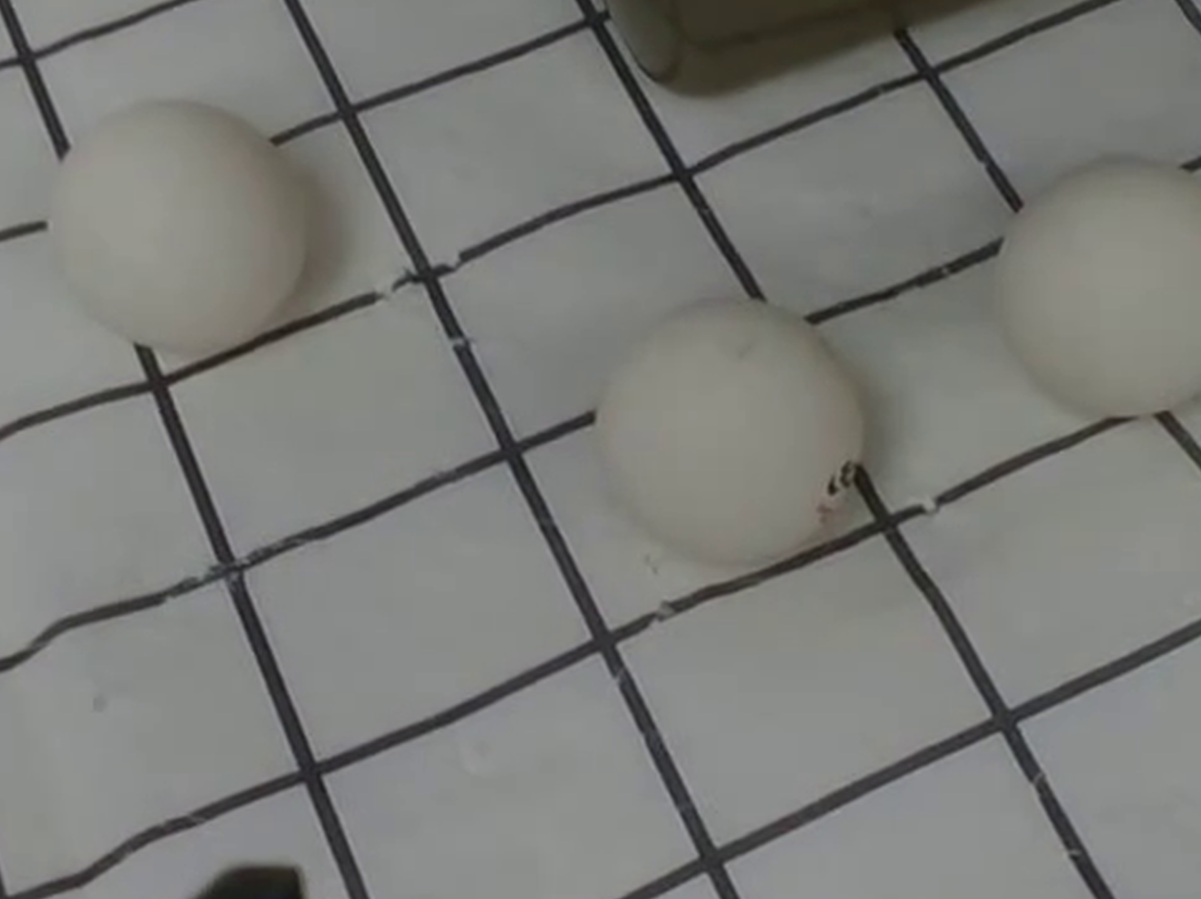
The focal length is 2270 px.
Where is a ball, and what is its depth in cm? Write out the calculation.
Position in the image: (180, 195)
Opposite edges: (58, 178), (301, 276)
Apparent size = √((301 − 58)² + (276 − 178)²) = 262 px
Real size ≈ 4.1 cm
Depth = focal length × real size ÷ apparent size = 2270 × 4.1 ÷ 262 = 35.5 cm
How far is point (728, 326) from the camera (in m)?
0.337
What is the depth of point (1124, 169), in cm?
35.3
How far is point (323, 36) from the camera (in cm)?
41.7
